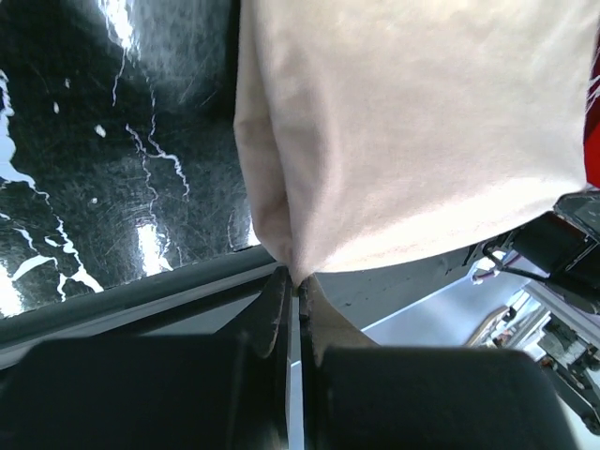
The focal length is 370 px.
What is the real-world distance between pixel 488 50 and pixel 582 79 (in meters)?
0.09

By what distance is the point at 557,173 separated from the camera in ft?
0.72

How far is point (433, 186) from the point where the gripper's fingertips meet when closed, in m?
0.07

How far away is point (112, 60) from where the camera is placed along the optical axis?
120 millimetres

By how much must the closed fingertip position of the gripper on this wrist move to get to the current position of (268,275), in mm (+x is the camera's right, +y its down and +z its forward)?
(-20, 12, 97)

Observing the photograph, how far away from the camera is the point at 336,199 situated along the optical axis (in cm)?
12.8

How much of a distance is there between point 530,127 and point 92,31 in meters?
0.22

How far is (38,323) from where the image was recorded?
0.17 meters

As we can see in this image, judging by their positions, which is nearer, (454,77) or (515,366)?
(515,366)

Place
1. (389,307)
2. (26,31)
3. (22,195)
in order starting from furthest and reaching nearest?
(389,307) > (22,195) > (26,31)

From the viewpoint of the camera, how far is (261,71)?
0.13 meters

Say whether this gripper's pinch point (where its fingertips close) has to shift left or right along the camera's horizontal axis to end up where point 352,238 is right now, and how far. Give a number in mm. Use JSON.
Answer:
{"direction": "right", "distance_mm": 20}

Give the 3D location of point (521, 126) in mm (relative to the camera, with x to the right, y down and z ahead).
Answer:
(123, -57, 203)

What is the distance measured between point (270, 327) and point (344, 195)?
2.50 inches

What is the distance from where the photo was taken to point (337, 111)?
0.456ft

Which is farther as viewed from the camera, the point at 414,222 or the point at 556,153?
the point at 556,153

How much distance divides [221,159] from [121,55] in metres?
0.06

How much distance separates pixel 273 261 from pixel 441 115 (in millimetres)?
132

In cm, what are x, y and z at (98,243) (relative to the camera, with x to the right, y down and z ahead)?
(-8.9, 0.6, 15.9)

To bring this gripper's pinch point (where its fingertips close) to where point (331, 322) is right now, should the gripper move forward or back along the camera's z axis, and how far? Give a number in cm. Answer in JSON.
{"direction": "back", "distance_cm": 6.2}

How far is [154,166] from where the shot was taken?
0.15 meters

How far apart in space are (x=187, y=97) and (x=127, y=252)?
78 millimetres

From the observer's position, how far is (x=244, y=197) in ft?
0.62

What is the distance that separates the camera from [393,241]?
0.15 metres

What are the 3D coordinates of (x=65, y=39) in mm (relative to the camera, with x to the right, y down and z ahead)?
(-72, -57, 110)

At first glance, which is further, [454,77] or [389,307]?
[389,307]

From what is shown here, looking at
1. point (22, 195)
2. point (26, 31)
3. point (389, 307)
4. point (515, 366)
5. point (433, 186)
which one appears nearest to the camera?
point (515, 366)
